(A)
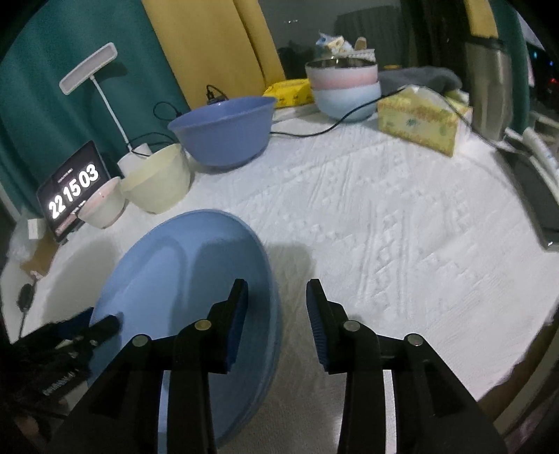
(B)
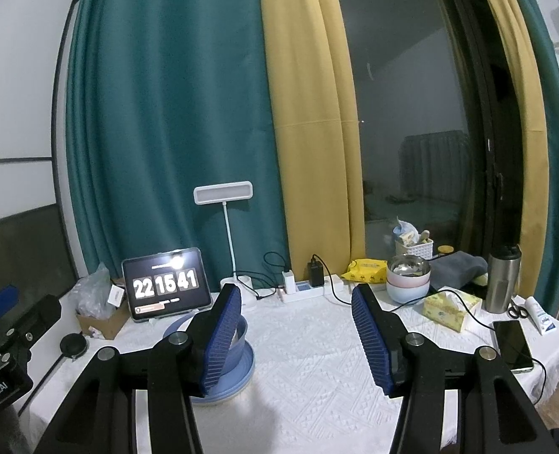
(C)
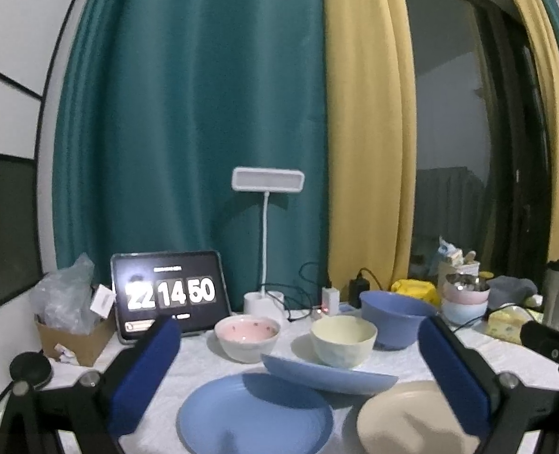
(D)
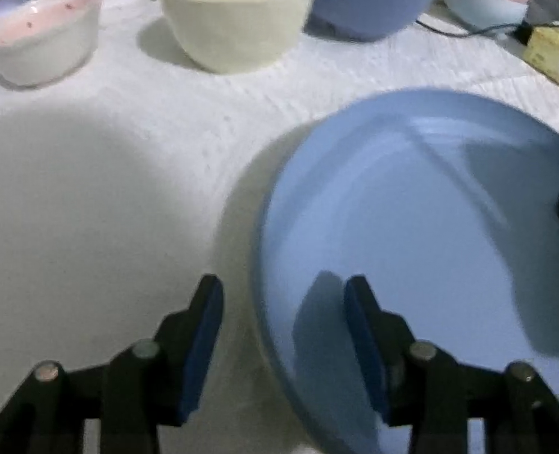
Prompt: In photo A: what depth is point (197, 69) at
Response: 35.4 cm

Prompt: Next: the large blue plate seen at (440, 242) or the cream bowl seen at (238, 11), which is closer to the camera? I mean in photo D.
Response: the large blue plate

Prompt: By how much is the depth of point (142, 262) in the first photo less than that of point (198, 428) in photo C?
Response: 11.1 cm

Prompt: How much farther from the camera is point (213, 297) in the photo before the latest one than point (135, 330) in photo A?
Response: 46.3 cm

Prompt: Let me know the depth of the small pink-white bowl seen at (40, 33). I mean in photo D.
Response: 16.9 cm

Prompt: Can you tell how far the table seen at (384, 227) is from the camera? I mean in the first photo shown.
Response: 16.0 cm

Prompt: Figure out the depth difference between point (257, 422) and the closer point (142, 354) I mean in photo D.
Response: 3.6 cm

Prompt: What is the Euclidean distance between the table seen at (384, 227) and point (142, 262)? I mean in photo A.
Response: 21.7 cm

